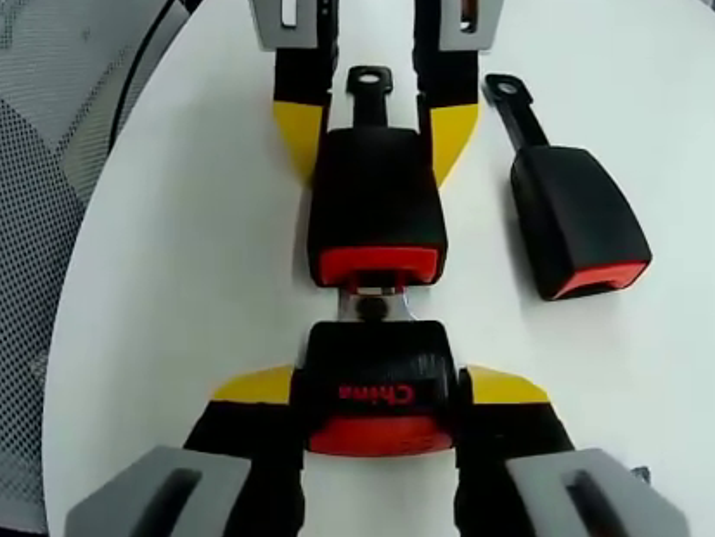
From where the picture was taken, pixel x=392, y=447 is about 10.6 cm away.
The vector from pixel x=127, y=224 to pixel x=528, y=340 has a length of 20.0 cm.
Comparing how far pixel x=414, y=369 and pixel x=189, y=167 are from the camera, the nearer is pixel x=414, y=369.
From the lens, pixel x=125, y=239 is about 16.2 cm away.
